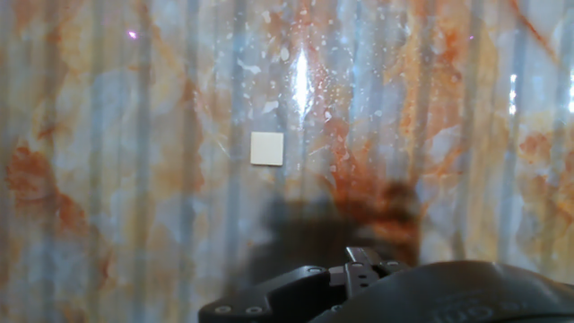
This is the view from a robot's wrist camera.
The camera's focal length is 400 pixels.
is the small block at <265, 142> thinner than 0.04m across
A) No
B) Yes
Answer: B
